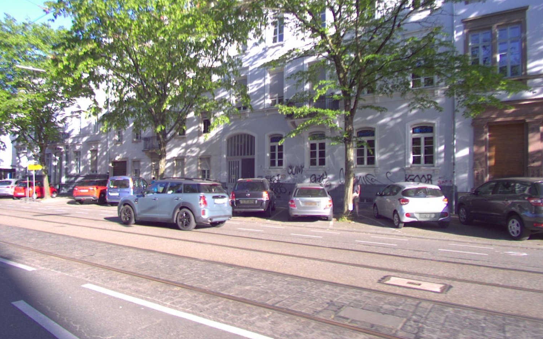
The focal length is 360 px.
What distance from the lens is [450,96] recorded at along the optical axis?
14.2m

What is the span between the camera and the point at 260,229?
1222 centimetres

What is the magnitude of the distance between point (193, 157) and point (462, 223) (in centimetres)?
1704

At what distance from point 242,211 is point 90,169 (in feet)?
87.4

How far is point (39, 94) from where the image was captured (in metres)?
26.6

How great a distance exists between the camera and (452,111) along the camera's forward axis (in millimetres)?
16913

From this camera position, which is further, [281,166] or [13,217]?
[281,166]

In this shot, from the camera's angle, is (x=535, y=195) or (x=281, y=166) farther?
(x=281, y=166)

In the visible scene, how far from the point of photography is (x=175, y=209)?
35.6 ft

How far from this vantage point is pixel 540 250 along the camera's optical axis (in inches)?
377

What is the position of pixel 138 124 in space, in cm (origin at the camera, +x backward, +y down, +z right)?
(-2429, -305, -929)

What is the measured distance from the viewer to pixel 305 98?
2072 centimetres

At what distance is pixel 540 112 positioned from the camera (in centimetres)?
1530

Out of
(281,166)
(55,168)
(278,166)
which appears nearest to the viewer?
(278,166)

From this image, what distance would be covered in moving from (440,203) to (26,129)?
26.7m

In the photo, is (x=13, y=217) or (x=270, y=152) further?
(x=270, y=152)

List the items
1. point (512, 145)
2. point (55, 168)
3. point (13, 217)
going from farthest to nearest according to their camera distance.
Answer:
point (55, 168) > point (512, 145) > point (13, 217)

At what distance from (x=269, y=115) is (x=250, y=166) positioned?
18.3 feet

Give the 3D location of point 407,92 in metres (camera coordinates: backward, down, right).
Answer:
(-17.79, -3.58, 6.42)

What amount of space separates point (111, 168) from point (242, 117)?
1452cm

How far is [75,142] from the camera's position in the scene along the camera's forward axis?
109 ft

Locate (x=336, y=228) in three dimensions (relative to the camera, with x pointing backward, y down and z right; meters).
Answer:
(-12.90, 2.02, 2.26)

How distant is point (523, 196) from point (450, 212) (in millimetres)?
2082
